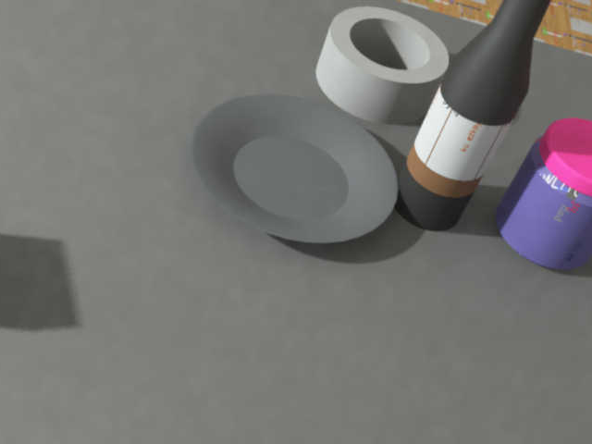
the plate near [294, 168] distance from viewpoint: 78.3cm
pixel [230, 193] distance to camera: 73.3cm
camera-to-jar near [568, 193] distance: 72.6cm
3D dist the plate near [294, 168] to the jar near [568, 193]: 21.6cm
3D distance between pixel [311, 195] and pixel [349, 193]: 3.3cm
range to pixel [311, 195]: 76.6cm
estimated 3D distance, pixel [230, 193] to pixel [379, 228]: 12.5cm
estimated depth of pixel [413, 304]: 71.7cm
